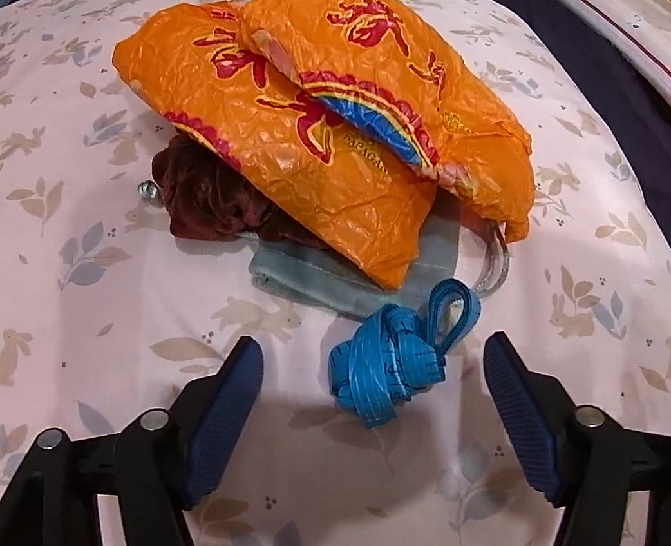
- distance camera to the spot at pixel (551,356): 13.7 centimetres
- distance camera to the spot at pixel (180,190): 12.8 centimetres
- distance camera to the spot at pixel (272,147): 11.5 centimetres
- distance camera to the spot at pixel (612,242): 16.5 centimetres
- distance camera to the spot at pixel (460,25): 25.2 centimetres
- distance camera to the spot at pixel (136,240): 14.1 centimetres
